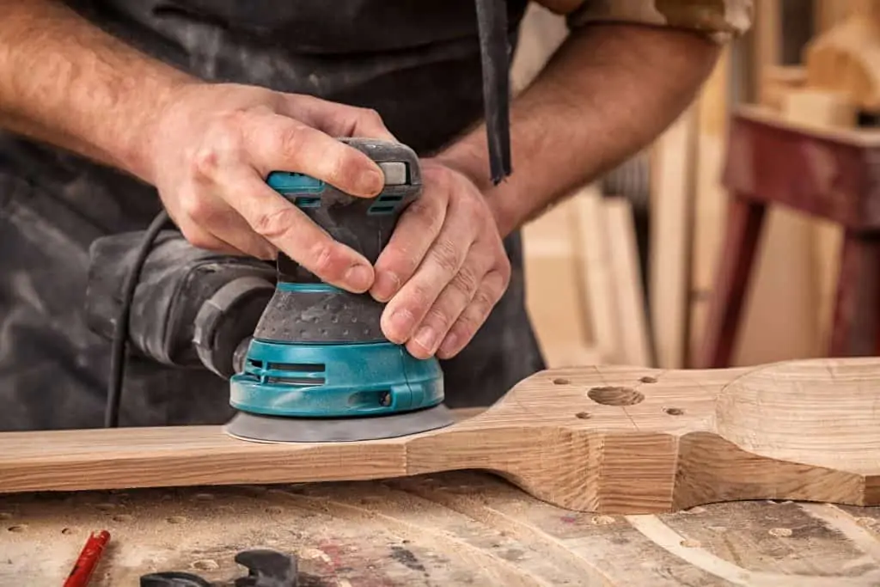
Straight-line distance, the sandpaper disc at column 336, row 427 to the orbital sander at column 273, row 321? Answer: Looks like 0.069 metres.
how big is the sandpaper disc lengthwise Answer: I'd put the sandpaper disc at 0.127 metres.
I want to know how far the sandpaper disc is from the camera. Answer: It's about 1.072 metres away.
